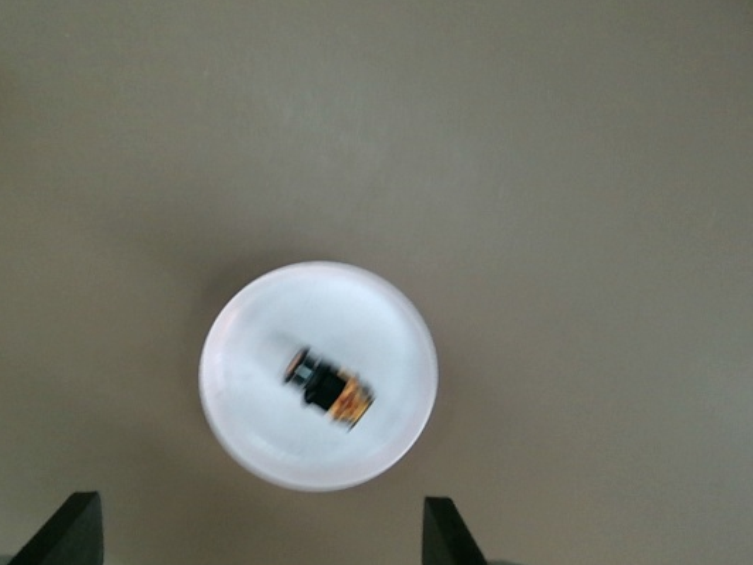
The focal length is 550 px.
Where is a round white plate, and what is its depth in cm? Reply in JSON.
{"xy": [336, 309], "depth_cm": 43.1}
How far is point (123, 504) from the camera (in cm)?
47.6
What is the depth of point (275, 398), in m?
0.447
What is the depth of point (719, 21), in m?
0.393
